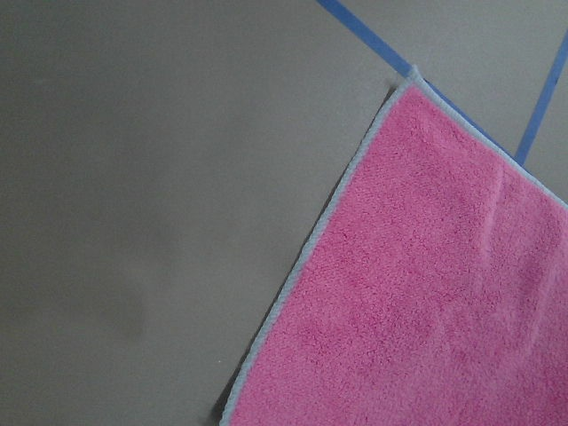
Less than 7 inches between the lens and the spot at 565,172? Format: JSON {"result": false}
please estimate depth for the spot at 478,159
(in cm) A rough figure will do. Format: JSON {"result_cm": 28}
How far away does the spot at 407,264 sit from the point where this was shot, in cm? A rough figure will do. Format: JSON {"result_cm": 25}
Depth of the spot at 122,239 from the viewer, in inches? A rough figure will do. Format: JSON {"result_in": 8}
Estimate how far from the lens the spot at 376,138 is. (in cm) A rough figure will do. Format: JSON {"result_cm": 25}
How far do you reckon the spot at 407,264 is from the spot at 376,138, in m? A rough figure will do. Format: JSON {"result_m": 0.08}
